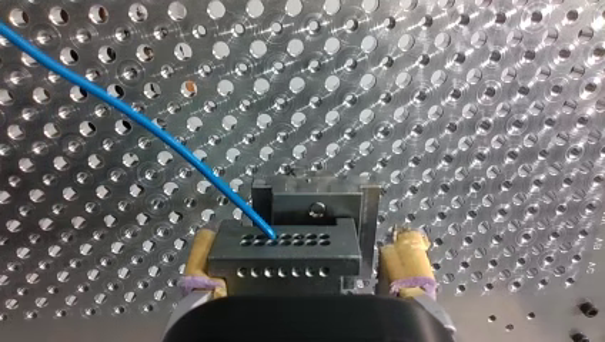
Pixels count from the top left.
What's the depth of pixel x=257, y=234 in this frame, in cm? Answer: 14.7
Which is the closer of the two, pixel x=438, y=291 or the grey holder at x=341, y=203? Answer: grey holder at x=341, y=203
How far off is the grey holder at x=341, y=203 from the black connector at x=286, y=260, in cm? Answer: 3.3
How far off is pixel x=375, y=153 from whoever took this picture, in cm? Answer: 27.1
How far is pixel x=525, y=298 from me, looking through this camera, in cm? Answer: 32.4
